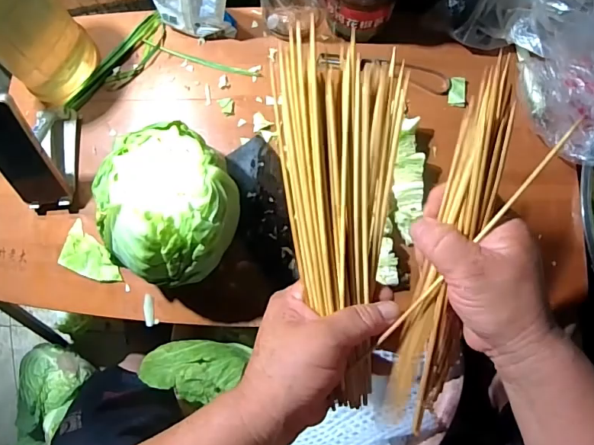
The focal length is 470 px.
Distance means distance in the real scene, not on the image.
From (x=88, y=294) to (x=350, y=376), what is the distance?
0.36 meters

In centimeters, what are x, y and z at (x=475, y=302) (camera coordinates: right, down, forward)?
(10.1, 4.9, 25.7)

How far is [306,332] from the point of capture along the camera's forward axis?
0.28 metres

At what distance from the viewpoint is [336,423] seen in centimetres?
55.0

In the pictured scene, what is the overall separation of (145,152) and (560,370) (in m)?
0.39

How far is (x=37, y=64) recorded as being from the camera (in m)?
0.49

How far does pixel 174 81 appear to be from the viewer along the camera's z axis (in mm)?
559

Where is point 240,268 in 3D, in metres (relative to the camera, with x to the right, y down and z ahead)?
(-0.065, 0.052, 0.524)

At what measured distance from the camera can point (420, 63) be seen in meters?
0.55

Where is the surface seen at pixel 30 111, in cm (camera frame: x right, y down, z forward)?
(-38.7, -13.5, 57.6)

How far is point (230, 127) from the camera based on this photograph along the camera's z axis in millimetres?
541

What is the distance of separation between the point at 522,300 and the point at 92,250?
47.3 centimetres

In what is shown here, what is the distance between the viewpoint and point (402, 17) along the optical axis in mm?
543

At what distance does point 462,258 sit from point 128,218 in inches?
10.95

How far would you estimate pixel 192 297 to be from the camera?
533 mm

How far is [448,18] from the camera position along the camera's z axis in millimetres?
527
